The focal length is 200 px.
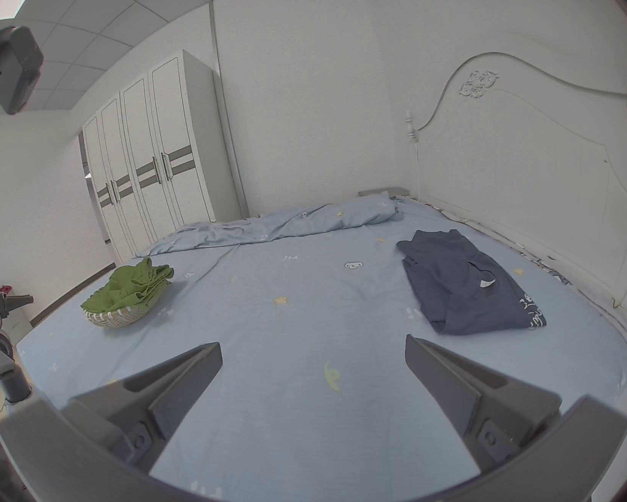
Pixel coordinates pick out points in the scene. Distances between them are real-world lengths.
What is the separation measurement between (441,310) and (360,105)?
1864 millimetres

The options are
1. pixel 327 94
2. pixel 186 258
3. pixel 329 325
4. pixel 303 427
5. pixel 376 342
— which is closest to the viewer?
pixel 303 427

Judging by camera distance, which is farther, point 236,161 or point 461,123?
point 236,161

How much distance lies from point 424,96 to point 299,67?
124.1 centimetres

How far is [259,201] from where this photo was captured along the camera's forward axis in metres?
1.95

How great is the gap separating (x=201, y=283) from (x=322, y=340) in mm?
472

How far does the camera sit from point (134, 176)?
1.37m

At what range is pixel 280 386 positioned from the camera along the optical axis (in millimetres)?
261

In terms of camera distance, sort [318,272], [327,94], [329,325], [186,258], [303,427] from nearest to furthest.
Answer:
1. [303,427]
2. [329,325]
3. [318,272]
4. [186,258]
5. [327,94]

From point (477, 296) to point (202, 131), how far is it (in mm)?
1916

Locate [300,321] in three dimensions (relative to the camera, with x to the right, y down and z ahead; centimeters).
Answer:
(-2.5, 14.4, 39.0)

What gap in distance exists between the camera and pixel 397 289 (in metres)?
0.43

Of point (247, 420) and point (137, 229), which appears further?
point (137, 229)

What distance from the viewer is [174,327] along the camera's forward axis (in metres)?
0.40

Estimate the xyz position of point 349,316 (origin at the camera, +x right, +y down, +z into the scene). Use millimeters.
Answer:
(72, 130, 383)

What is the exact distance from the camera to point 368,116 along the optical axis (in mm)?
1552

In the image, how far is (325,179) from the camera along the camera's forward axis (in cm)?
181.2

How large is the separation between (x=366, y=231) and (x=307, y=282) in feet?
1.38

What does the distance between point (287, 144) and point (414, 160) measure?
114.6cm

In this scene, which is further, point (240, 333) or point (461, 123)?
point (461, 123)

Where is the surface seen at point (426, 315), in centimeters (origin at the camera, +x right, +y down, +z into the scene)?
(21.2, 12.0, 33.4)

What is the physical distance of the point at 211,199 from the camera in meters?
1.46

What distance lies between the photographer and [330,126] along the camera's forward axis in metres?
1.61
